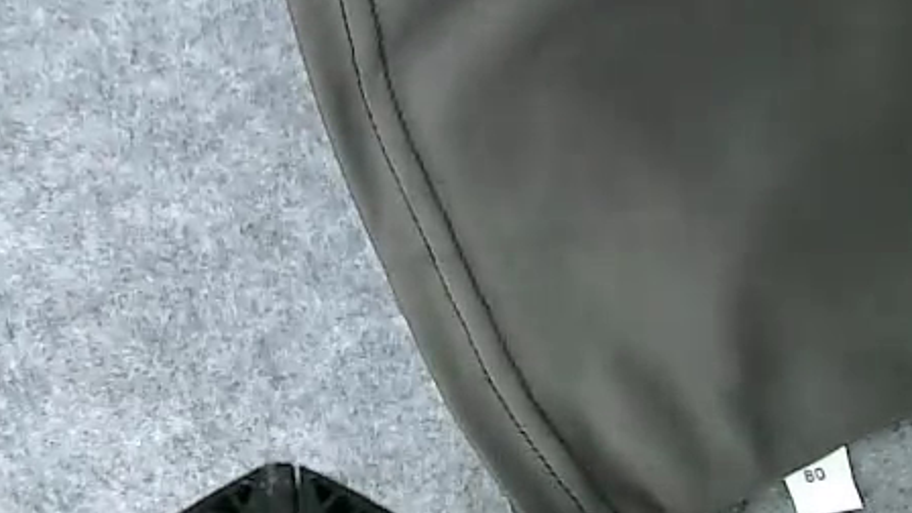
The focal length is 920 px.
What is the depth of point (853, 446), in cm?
22.5
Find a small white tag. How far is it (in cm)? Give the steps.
Position in the image: (819, 479)
Edges: (790, 496), (853, 478)
Size in the image = sqrt((853 - 790)**2 + (496 - 478)**2) = 66 px
Actual size ~ 1.5 cm
Depth = focal length * actual size / size in the image = 920 * 1.5 / 66 = 20.9 cm
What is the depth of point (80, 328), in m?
0.237
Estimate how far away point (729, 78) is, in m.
0.209
